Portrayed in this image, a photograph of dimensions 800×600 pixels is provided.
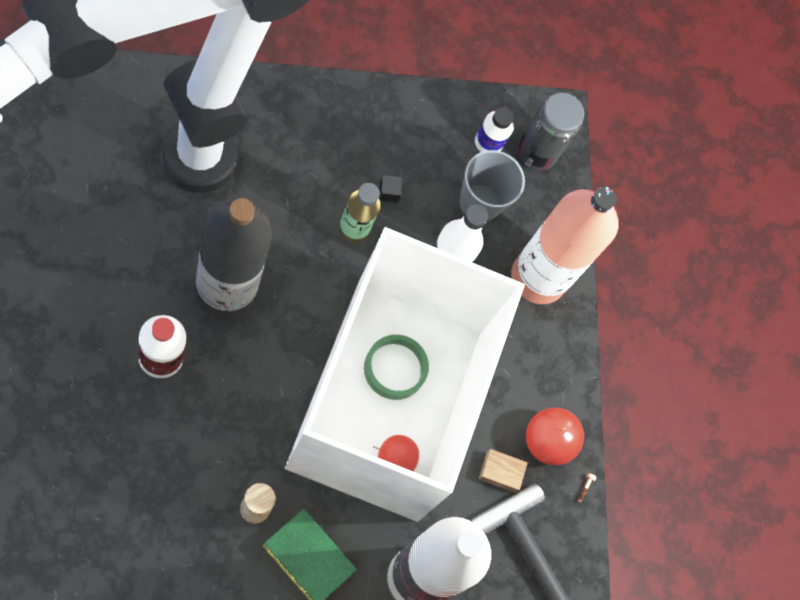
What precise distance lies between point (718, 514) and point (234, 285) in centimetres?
140.1

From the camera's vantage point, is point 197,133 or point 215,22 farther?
point 197,133

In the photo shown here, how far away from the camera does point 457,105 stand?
2179mm

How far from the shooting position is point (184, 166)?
202.7 cm

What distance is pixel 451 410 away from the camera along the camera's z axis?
2018mm

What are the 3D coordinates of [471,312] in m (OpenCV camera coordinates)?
(0.102, 0.018, 1.999)

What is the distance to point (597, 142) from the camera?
121.39 inches

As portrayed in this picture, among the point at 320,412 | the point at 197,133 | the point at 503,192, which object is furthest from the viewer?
the point at 503,192

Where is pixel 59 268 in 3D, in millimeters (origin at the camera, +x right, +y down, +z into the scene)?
(-480, -44, 1981)

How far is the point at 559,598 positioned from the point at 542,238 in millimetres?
498

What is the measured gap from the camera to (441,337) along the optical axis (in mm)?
2051

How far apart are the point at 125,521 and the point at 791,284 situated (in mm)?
1726

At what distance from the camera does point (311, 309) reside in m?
2.031

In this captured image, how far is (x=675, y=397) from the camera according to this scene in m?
2.926

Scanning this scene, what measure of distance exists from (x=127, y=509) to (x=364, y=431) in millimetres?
344

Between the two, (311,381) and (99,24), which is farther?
(311,381)

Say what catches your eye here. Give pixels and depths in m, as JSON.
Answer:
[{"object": "cylinder", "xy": [257, 503], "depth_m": 1.849}, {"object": "block", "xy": [390, 188], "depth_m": 2.082}]

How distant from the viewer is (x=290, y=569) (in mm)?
1882
